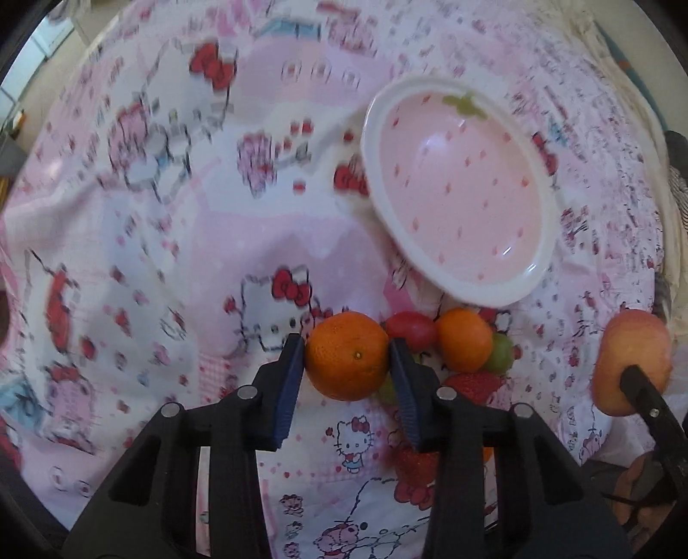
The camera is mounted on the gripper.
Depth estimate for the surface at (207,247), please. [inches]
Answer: ~5.1 in.
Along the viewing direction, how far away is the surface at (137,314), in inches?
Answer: ~4.6 in.
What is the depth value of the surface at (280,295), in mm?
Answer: ~147 mm.
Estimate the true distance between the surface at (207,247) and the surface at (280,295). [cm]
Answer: ~5.0 cm.
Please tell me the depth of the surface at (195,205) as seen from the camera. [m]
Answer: ~0.134 m.
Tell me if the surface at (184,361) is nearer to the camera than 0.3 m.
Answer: Yes.
